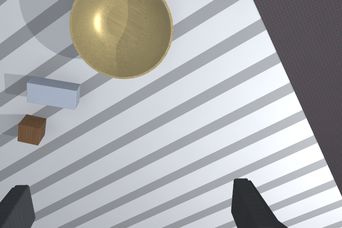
[request] How far forward along the tool axis does the block at pixel 53,92 sit relative to the gripper's fingertips in millimeters? Use a full sentence.
[reply] In the pointing direction, the distance still to close between the jaws and the block at pixel 53,92 is 318mm.
[request] sideways offset the block at pixel 53,92 vs gripper
Use millimeters. Use a full sentence.
[reply] Measured left/right from the fingertips, the block at pixel 53,92 sits 136mm to the left.
